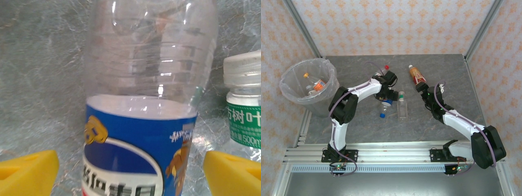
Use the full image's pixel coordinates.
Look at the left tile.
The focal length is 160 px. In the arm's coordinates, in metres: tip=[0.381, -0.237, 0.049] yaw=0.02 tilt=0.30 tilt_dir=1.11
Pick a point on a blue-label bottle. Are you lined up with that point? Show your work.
Blue-label bottle: at (142, 135)
Going straight down, the gripper lands at: (130, 157)
Error right in the picture ≈ 0.003 m
Error up in the picture ≈ 0.023 m
Picture right, in the arm's axes = (cos(yaw), sin(yaw)) = (cos(0.02), sin(0.02)) = (1.000, 0.020)
Picture up, in the arm's axes = (-sin(yaw), cos(yaw)) = (-0.020, 1.000)
Move = error right * picture right + error up * picture up = 0.003 * (1.000, 0.020) + 0.023 * (-0.020, 1.000) = (0.003, 0.023) m
Goal = tip + move = (0.381, -0.237) + (0.003, 0.023) = (0.384, -0.214) m
Length of the move = sqrt(0.003^2 + 0.023^2) = 0.023 m
Lined up (within 0.02 m)? 0.023 >= 0.02, so no
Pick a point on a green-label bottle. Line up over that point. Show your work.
Green-label bottle: at (245, 102)
Going straight down, the gripper lands at: (130, 157)
Error right in the picture ≈ 0.071 m
Error up in the picture ≈ 0.030 m
Picture right, in the arm's axes = (cos(yaw), sin(yaw)) = (cos(0.02), sin(0.02)) = (1.000, 0.020)
Picture up, in the arm's axes = (-sin(yaw), cos(yaw)) = (-0.020, 1.000)
Move = error right * picture right + error up * picture up = 0.071 * (1.000, 0.020) + 0.030 * (-0.020, 1.000) = (0.070, 0.031) m
Goal = tip + move = (0.381, -0.237) + (0.070, 0.031) = (0.451, -0.206) m
Length of the move = sqrt(0.070^2 + 0.031^2) = 0.077 m
Lined up already (within 0.02 m)? 0.077 >= 0.02, so no
